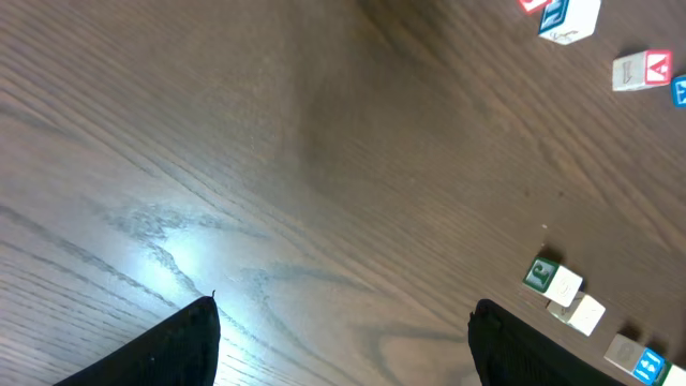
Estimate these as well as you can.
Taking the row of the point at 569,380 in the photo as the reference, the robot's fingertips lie above it.
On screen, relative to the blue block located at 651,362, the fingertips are higher.
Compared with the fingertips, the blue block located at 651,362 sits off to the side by 12.6 inches right.
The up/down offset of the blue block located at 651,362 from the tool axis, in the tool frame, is 9.7 inches down.
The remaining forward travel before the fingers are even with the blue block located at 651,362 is 7.0 inches.
